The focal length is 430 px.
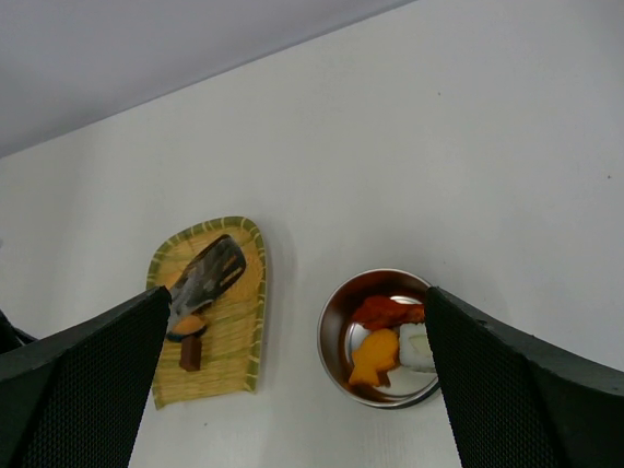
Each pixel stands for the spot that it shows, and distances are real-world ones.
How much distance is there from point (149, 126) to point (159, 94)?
0.084 meters

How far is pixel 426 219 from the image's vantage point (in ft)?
1.520

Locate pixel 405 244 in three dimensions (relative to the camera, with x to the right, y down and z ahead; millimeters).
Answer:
(101, 11, 461)

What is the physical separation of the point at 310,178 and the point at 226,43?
308 millimetres

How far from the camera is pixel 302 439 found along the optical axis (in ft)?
1.374

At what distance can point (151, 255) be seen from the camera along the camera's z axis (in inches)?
23.54

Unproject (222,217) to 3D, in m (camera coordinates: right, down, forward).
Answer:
(-0.121, -0.023, 0.576)

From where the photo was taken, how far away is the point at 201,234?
540 mm

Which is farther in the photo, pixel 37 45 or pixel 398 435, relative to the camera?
pixel 37 45

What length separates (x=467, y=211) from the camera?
0.449m

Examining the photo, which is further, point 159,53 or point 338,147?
point 159,53

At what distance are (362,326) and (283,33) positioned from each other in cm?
49.1

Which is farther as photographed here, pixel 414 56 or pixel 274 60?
pixel 274 60

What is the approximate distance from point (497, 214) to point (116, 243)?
0.524 meters

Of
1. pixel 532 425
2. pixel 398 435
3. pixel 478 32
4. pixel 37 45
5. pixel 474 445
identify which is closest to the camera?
pixel 532 425

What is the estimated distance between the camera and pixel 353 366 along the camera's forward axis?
1.341ft

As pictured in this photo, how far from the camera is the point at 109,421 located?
0.103 metres

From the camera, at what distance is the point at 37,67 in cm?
70.3

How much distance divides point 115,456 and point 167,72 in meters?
0.738

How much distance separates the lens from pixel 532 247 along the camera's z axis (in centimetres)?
40.9

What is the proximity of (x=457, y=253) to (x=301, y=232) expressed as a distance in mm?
182

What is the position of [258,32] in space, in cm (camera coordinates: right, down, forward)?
(-8.5, -31.9, 67.1)

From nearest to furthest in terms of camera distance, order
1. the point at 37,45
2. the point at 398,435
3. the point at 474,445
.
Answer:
the point at 474,445 → the point at 398,435 → the point at 37,45
